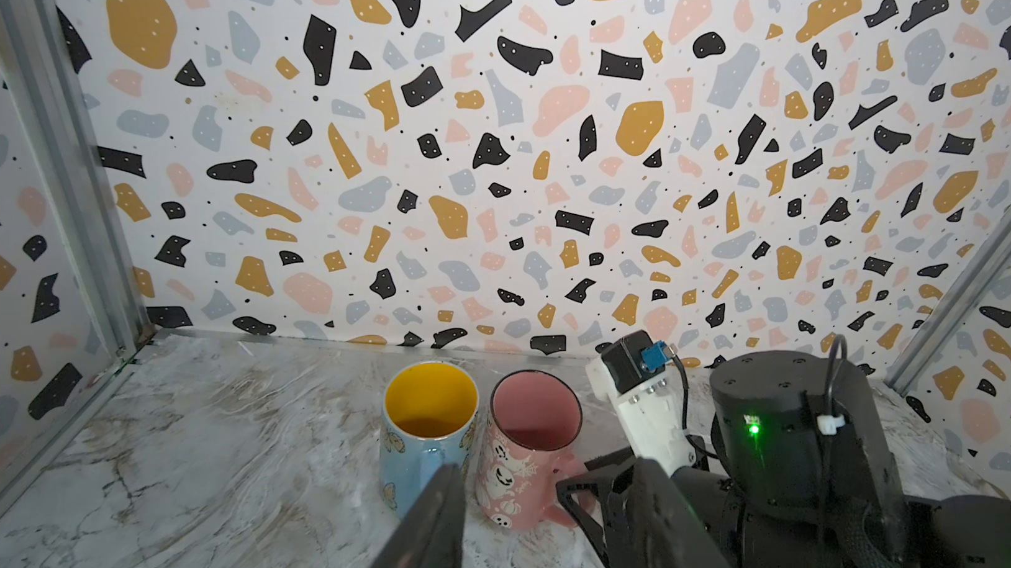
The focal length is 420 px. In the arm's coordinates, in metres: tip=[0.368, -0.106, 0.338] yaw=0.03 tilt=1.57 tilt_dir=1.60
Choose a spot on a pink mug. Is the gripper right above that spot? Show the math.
Pink mug: pixel (534, 412)
Where the gripper would land: below the picture
Error right in the picture ≈ 0.040 m
Error up in the picture ≈ 0.246 m
Picture right, in the arm's axes = (cos(yaw), sin(yaw)) = (cos(0.03), sin(0.03)) = (1.000, 0.030)
Picture up, in the arm's axes = (-sin(yaw), cos(yaw)) = (-0.030, 1.000)
Move = error right · picture right + error up · picture up = 0.040 · (1.000, 0.030) + 0.246 · (-0.030, 1.000) = (0.033, 0.247) m
New position = tip + move = (0.368, -0.106) + (0.033, 0.247) = (0.401, 0.141) m
Distance to move = √(0.033² + 0.247²) = 0.249 m
Lined up (within 0.02 m)? 0.249 ≥ 0.02, so no
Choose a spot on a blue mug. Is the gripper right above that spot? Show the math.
Blue mug: pixel (431, 396)
Where the gripper would land: below the picture
Error right in the picture ≈ -0.063 m
Error up in the picture ≈ 0.247 m
Picture right, in the arm's axes = (cos(yaw), sin(yaw)) = (cos(0.03), sin(0.03)) = (1.000, 0.030)
Picture up, in the arm's axes = (-sin(yaw), cos(yaw)) = (-0.030, 1.000)
Move = error right · picture right + error up · picture up = -0.063 · (1.000, 0.030) + 0.247 · (-0.030, 1.000) = (-0.070, 0.245) m
New position = tip + move = (0.368, -0.106) + (-0.070, 0.245) = (0.298, 0.139) m
Distance to move = √((-0.070)² + 0.245²) = 0.255 m
Lined up (within 0.02 m)? 0.255 ≥ 0.02, so no
